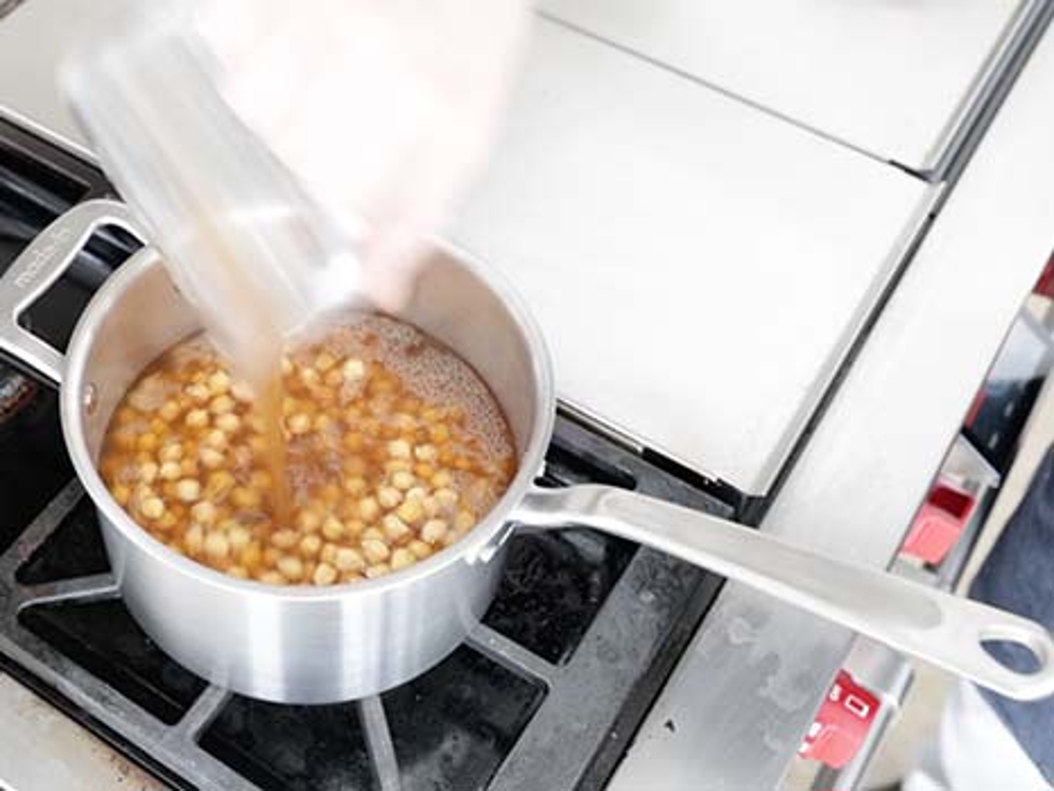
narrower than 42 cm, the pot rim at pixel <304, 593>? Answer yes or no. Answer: Yes
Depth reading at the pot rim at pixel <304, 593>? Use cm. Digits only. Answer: 83.1
